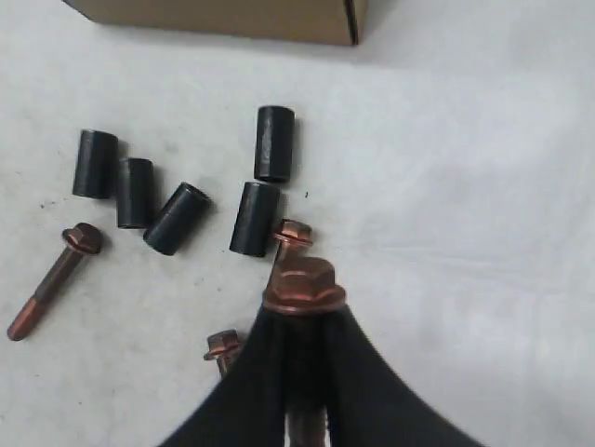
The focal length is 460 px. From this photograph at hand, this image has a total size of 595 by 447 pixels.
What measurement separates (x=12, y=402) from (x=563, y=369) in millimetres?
269

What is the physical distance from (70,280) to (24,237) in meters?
0.035

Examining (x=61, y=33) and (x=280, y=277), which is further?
(x=61, y=33)

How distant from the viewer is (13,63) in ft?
0.825

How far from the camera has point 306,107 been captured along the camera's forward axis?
0.729 ft

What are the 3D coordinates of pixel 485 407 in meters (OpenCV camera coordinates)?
(0.079, 0.088, 0.200)

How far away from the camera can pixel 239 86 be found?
9.00 inches

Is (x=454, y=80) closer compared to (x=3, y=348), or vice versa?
(x=454, y=80)

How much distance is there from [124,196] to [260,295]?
0.081m

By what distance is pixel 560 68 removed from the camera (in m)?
0.201

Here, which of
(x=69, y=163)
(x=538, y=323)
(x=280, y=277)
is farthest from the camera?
(x=69, y=163)

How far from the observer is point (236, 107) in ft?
0.750

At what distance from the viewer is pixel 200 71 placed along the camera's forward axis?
233 millimetres

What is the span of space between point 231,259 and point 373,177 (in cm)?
7.9

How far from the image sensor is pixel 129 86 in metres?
0.239

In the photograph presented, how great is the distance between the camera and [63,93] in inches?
9.67

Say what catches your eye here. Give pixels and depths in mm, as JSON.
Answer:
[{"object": "copper bolt", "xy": [304, 284], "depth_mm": 100}]

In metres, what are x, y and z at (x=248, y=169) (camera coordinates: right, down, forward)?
(-0.027, -0.017, 0.226)
